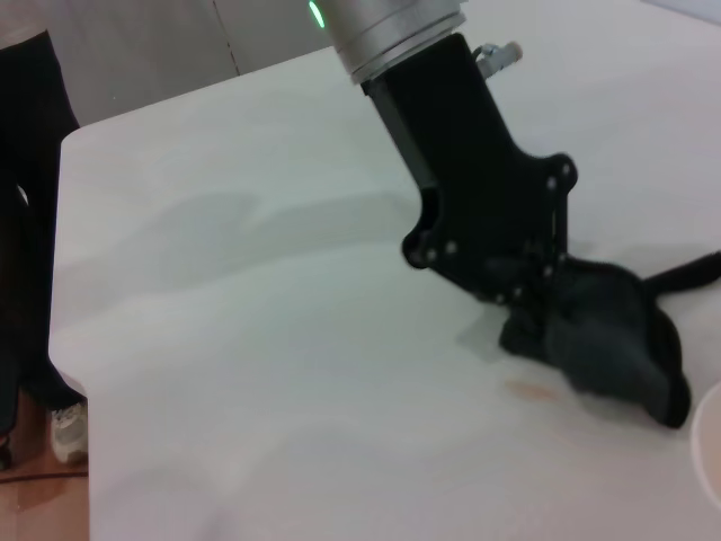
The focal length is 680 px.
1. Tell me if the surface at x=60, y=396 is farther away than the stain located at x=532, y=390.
yes
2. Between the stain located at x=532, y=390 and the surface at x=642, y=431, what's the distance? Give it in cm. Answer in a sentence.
The distance separating the stain located at x=532, y=390 and the surface at x=642, y=431 is roughly 5.1 centimeters.
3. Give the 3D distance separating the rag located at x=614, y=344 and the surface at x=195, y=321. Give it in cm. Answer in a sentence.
The distance separating the rag located at x=614, y=344 and the surface at x=195, y=321 is roughly 24.6 centimeters.
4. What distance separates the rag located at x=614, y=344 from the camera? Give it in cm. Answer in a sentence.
The z-distance from the camera to the rag located at x=614, y=344 is 28.7 centimeters.
